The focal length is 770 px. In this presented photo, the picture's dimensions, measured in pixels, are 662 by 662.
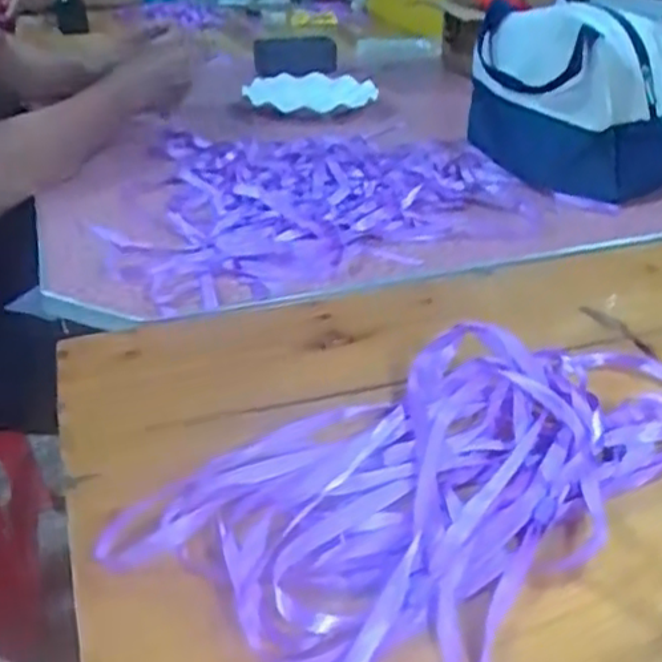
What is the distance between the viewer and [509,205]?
0.749 m

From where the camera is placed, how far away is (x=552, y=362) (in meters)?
0.500

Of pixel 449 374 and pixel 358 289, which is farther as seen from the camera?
pixel 358 289

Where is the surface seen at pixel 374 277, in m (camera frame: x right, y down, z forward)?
(0.035, -0.044, 0.624)

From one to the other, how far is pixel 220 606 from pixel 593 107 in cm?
60.4

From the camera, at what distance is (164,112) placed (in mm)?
980

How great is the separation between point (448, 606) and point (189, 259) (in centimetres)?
38.3

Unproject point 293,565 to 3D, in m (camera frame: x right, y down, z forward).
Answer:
(-0.017, 0.107, 0.352)

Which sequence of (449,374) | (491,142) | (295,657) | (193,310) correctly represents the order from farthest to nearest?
(491,142) > (193,310) > (449,374) > (295,657)

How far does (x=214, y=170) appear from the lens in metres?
0.815

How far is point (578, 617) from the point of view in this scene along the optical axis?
0.342 metres

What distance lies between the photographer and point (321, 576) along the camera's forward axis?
1.148ft

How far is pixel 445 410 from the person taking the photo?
0.459 m

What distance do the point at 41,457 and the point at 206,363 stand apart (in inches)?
42.43

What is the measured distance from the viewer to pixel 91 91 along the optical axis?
81.7cm

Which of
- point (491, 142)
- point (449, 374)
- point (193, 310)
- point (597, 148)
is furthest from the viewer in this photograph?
point (491, 142)

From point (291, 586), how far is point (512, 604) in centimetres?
10.0

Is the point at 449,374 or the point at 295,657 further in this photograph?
the point at 449,374

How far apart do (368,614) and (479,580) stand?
5.8 cm

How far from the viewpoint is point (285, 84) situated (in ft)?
3.574

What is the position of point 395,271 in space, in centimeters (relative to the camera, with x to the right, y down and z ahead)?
(5.3, -4.9, 63.2)

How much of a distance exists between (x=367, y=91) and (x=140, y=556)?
2.738 ft

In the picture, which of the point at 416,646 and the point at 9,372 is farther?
the point at 9,372
